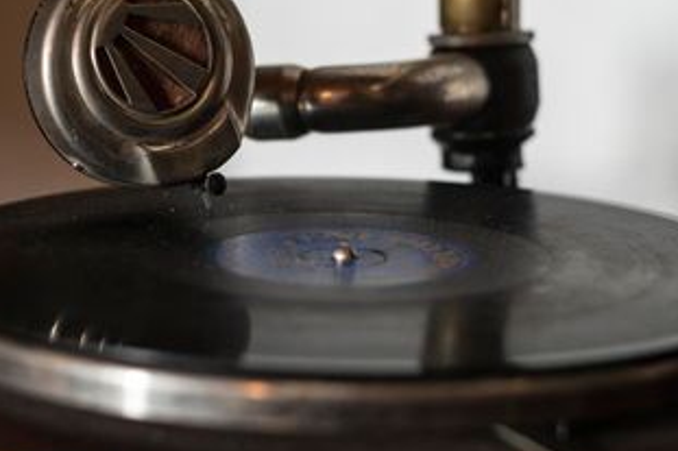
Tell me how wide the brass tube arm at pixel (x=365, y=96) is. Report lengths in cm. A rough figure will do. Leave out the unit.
2
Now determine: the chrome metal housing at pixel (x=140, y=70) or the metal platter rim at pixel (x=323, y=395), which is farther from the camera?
chrome metal housing
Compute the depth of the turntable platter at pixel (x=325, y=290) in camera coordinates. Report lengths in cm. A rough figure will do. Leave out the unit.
55
